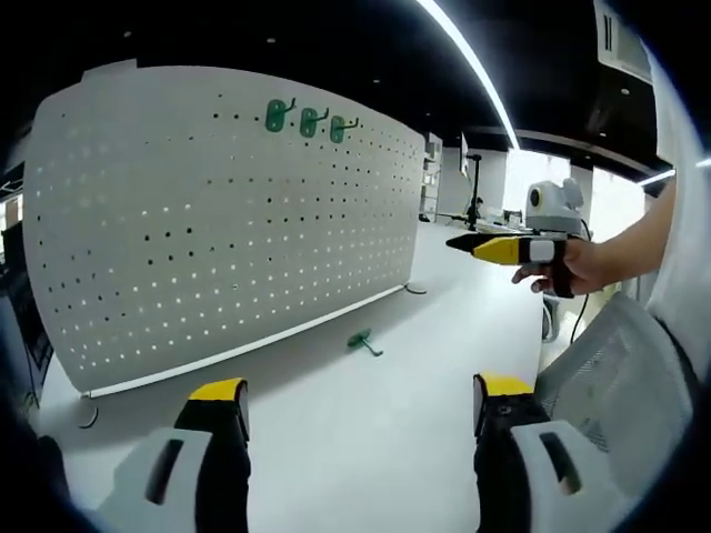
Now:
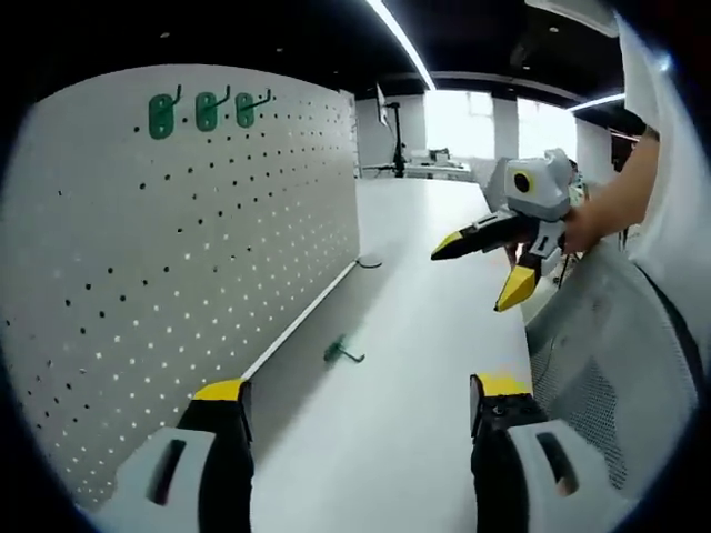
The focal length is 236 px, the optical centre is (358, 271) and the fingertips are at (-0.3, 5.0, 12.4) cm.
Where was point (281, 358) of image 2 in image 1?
[307, 335]
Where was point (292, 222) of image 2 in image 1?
[356, 229]
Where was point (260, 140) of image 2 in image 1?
[345, 156]
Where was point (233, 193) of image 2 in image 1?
[315, 191]
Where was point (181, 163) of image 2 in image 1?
[282, 155]
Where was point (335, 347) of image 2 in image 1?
[360, 337]
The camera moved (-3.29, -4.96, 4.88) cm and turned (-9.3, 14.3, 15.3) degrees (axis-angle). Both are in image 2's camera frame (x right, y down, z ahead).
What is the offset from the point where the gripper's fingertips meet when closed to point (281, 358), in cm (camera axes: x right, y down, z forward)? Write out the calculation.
Match in image 1: (307, 335)
Lens distortion: too large to triangulate
Depth ~ 30.1 cm
Right of the camera ~ -10.7 cm
Down from the camera ~ 12.1 cm
Offset = (right, down, depth) - fingertips = (-10.7, 12.1, 30.1) - (-0.3, 5.0, 12.4) = (-10.4, 7.1, 17.7) cm
Is that point where the fingertips would close? no
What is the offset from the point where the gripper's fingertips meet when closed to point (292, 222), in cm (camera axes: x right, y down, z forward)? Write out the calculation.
Match in image 1: (356, 229)
Lens distortion: small
With the camera's turn undone = (356, 229) rotated by (9.3, -14.3, -15.3) degrees = (277, 196)
Disparity in y = 196 - 222 = -26 px
Pixels from centre = 196 - 271 = -75 px
Depth = (focal length * move down - pixels from centre * move ahead) / disparity = (236 * (-4.96) - (-75) * 4.88) / (-26) = (-1170.56 - (-366)) / (-26) = -804.56 / (-26) = 30.9 cm
Right of the camera ~ -8.9 cm
Down from the camera ~ -6.7 cm
Offset = (right, down, depth) - fingertips = (-8.9, -6.7, 30.9) - (-0.3, 5.0, 12.4) = (-8.6, -11.7, 18.5) cm
Is that point where the fingertips would close? no
